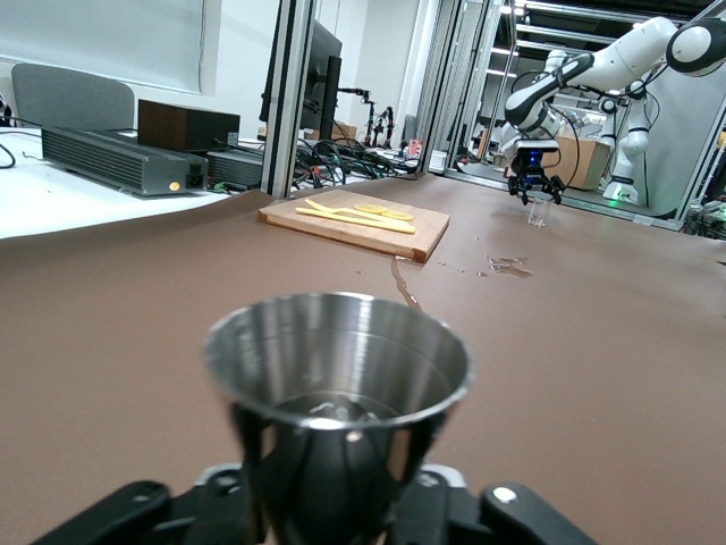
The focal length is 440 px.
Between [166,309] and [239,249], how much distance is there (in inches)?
6.57

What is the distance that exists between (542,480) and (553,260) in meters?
0.559

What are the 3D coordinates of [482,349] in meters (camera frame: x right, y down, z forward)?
(0.095, 0.059, 0.361)

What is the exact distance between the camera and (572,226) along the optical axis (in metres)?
1.169

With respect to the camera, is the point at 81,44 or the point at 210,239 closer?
the point at 210,239

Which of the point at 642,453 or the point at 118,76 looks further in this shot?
the point at 118,76

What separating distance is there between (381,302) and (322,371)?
25mm

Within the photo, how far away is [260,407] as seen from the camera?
3.09 inches

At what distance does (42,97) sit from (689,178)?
2945 millimetres

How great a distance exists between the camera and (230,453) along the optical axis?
20.4cm

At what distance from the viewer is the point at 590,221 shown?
4.487ft

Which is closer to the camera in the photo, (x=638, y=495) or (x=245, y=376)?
(x=245, y=376)

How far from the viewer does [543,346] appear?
1.280ft

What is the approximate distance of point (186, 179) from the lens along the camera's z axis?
66.8 centimetres

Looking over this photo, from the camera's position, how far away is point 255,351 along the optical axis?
0.109 m

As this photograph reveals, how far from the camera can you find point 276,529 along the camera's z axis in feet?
0.308

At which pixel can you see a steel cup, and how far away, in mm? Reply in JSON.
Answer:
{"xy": [336, 392], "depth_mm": 122}

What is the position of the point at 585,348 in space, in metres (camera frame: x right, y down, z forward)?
(0.203, 0.065, 0.406)
